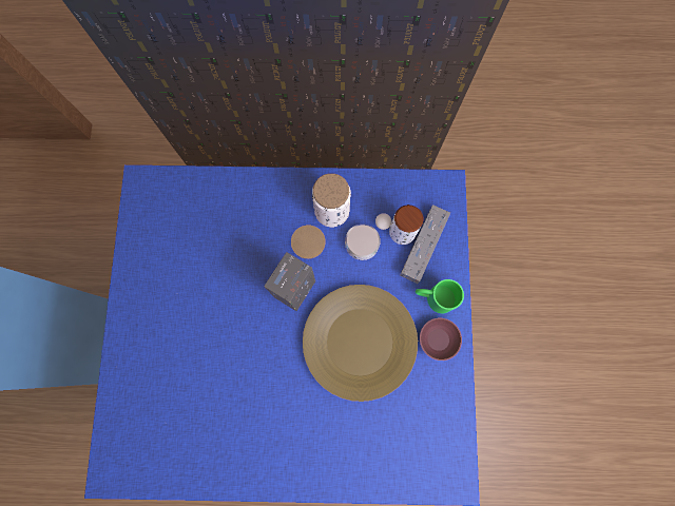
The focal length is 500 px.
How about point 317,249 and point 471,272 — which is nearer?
point 317,249

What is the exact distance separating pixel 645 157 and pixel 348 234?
1.63 meters

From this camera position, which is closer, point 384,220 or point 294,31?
point 294,31

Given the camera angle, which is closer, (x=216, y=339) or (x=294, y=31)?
(x=294, y=31)

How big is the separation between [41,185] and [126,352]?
1.31 meters

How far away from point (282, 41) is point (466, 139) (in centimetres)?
123.4

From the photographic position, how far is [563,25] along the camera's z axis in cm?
228.4

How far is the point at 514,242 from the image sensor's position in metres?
2.06

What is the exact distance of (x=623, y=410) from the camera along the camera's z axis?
1.91 m

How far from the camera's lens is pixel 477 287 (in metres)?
2.01

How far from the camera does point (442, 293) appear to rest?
121.0cm

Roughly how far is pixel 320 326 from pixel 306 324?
0.113ft

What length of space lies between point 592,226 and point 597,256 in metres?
0.13

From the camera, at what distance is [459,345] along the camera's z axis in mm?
1158

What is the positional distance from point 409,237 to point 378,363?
0.998ft

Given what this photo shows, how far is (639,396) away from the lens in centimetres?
191.7

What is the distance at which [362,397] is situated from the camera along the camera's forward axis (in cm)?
113.9

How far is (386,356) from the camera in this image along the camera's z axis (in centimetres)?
117.6

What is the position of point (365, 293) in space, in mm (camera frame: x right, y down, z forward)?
(67, 97, 1197)

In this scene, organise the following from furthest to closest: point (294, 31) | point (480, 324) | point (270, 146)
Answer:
point (480, 324) > point (270, 146) > point (294, 31)

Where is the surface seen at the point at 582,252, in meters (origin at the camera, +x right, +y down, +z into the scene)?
(1.005, -0.002, 2.045)

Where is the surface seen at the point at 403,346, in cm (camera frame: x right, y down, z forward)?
(15.5, 22.0, 117.4)

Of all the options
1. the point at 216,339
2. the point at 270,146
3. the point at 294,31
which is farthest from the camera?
the point at 270,146
